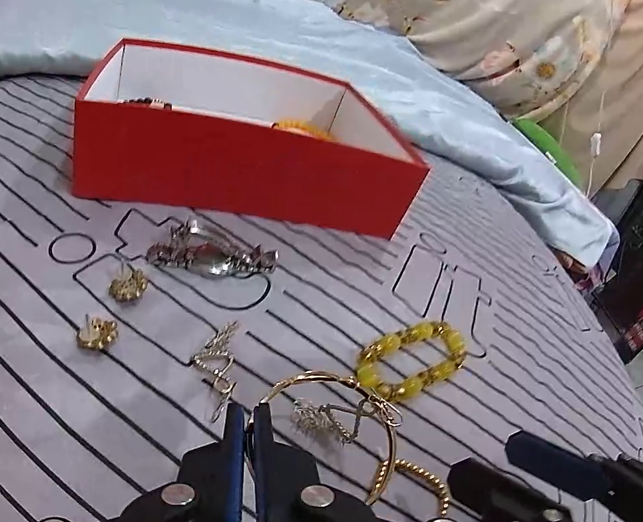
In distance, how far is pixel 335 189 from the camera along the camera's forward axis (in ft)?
0.864

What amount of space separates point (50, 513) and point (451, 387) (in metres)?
0.212

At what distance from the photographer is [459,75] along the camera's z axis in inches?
48.38

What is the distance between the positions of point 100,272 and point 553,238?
2.220 ft

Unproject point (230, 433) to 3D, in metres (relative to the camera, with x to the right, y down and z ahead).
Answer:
(-0.023, 0.045, 0.098)

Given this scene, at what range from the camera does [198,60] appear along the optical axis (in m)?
0.341

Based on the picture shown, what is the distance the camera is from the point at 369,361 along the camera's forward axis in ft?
0.681

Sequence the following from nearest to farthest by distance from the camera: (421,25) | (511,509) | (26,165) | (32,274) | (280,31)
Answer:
1. (511,509)
2. (32,274)
3. (26,165)
4. (280,31)
5. (421,25)

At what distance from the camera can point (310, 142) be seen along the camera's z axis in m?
0.234

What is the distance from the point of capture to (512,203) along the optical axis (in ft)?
2.030

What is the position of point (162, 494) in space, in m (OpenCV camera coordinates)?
(-0.031, 0.047, 0.069)

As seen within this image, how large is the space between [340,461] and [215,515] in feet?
0.347

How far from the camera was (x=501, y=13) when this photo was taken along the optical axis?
104.8cm

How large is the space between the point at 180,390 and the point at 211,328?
0.038 meters

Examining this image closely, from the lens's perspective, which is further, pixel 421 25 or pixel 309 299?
pixel 421 25

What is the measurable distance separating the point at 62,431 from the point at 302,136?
194 mm

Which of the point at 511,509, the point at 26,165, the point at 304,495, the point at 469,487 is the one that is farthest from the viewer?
the point at 26,165

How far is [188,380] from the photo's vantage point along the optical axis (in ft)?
0.533

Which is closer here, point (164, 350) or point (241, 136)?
point (164, 350)

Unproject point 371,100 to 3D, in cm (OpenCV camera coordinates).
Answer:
(6.9, -20.3, 48.9)

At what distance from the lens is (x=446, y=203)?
1.369 ft

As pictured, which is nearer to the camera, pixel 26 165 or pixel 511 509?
pixel 511 509

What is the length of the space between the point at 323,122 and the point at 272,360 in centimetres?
30.2
